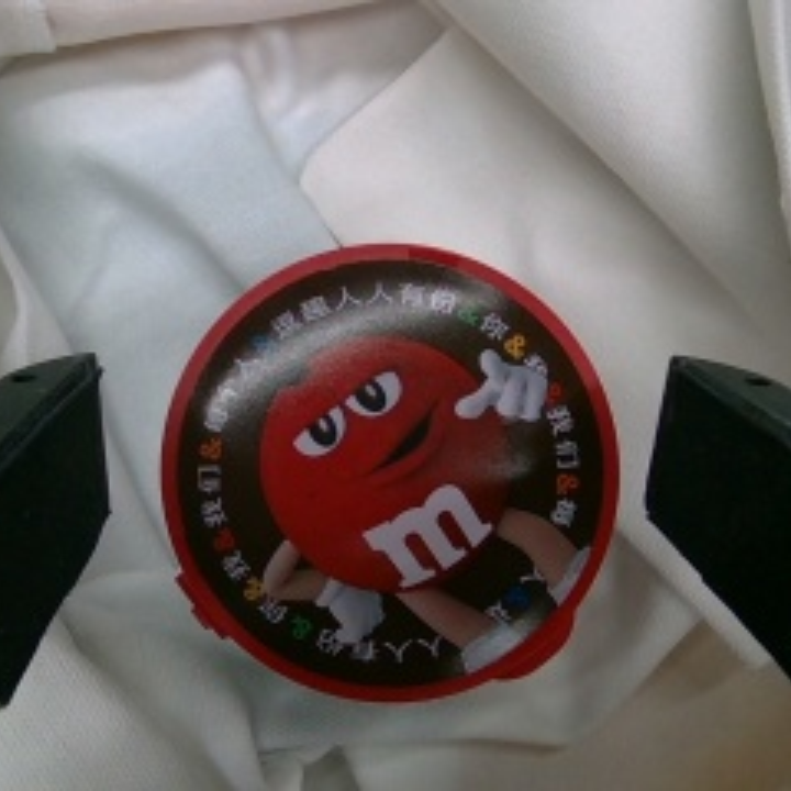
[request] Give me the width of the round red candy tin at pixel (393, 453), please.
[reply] Roughly 6.2 cm.
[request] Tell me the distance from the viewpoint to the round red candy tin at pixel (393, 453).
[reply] Roughly 9.7 cm.
